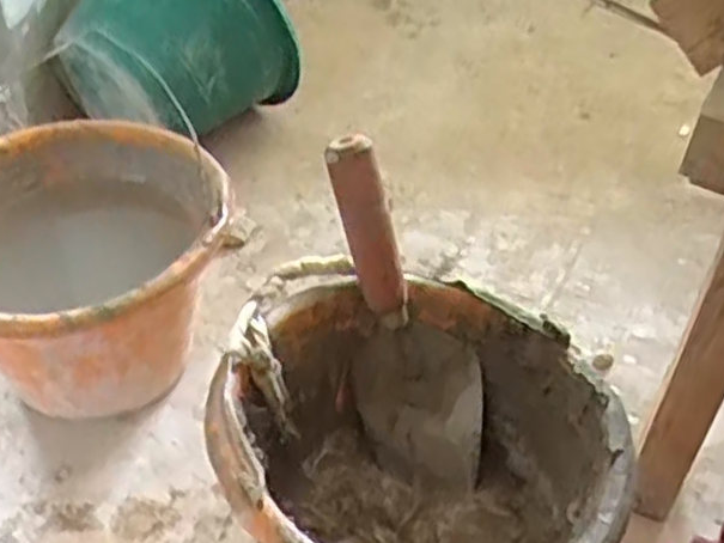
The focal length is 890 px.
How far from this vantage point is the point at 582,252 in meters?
0.92

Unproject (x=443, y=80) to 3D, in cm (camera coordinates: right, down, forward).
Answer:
(10.1, -23.8, 112.1)

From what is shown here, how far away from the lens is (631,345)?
827 millimetres

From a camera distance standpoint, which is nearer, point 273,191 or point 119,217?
point 119,217

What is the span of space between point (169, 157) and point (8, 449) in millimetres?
270

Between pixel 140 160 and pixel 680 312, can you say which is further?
pixel 680 312

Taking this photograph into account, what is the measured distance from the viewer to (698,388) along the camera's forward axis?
62.4cm

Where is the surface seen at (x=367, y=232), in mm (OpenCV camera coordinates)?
(4, -24, 554)

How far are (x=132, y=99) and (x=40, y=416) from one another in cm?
33.8

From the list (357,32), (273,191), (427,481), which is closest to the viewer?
(427,481)

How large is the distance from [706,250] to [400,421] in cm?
44.3

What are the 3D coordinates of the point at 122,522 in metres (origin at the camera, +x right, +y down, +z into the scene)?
(-0.179, 0.187, 0.662)

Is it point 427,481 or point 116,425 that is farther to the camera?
point 116,425

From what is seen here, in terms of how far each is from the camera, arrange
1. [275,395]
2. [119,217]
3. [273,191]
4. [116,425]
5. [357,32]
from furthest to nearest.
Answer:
[357,32]
[273,191]
[119,217]
[116,425]
[275,395]

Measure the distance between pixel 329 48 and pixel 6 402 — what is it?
2.070ft

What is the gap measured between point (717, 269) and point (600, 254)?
0.35 m

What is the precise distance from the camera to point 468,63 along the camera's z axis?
3.791 ft

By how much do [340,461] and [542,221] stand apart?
1.345ft

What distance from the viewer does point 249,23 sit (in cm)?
88.8

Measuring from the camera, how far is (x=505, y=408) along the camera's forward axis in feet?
2.05

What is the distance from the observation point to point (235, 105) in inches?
37.11

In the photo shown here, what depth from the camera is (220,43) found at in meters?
0.89

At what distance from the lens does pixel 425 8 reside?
1.21 meters
